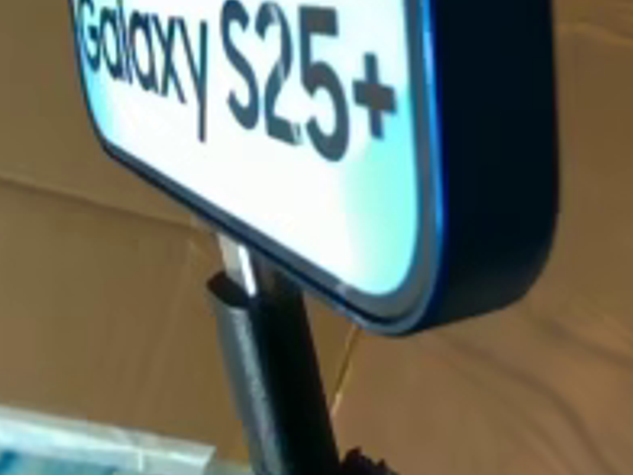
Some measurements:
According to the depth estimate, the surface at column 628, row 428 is 61.3 cm from the camera.
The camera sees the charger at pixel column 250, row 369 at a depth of 9.0 cm.
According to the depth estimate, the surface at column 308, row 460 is 8.9 cm from the camera.
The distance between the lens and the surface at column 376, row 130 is 5.7 cm.
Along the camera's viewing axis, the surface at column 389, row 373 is 93.2 cm out.
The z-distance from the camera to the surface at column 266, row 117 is 7.0 cm.
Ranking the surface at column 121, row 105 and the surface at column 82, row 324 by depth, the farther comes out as the surface at column 82, row 324.
